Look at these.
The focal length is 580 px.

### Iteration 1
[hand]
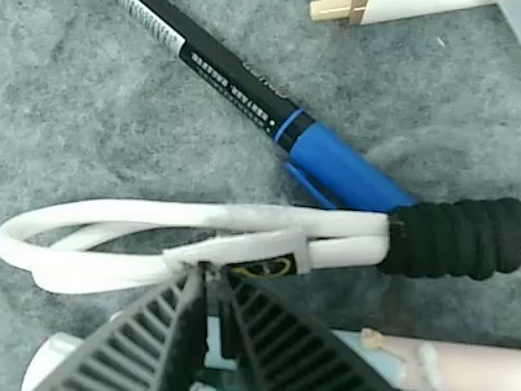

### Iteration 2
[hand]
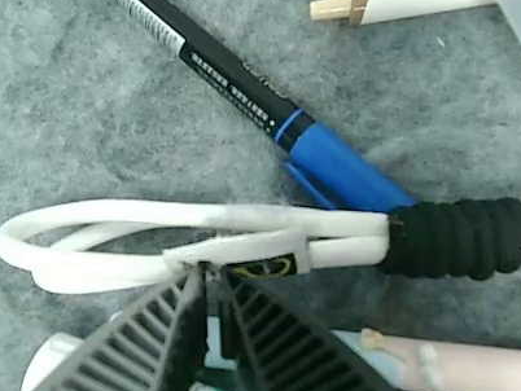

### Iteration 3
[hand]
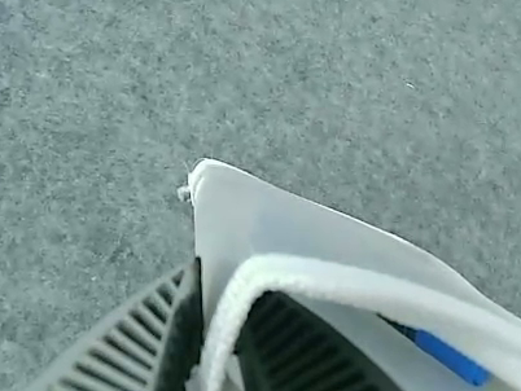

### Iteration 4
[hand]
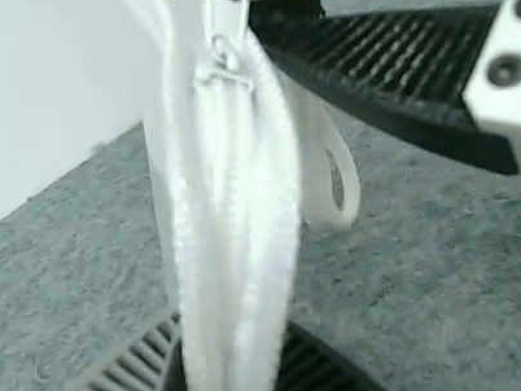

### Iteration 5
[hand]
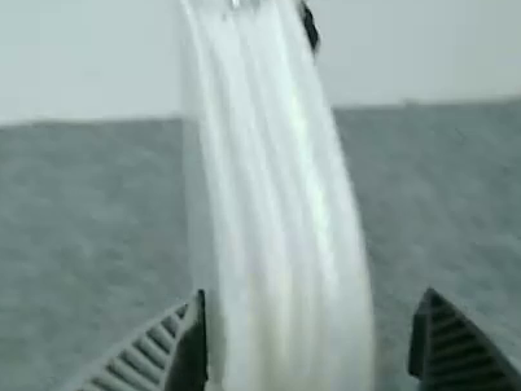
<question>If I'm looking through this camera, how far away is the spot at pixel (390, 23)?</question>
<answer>around 0.418 m</answer>
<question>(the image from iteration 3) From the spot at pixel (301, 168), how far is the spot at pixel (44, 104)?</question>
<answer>around 0.126 m</answer>
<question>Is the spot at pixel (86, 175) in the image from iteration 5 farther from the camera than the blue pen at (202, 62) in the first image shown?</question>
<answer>yes</answer>
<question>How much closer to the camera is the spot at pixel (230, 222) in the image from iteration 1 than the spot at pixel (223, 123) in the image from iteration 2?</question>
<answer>0.030 m</answer>
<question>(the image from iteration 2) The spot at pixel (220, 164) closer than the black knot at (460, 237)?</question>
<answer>no</answer>
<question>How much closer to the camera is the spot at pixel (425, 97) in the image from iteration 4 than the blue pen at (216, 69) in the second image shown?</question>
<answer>0.070 m</answer>
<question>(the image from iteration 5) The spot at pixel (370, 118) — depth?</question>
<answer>around 0.416 m</answer>
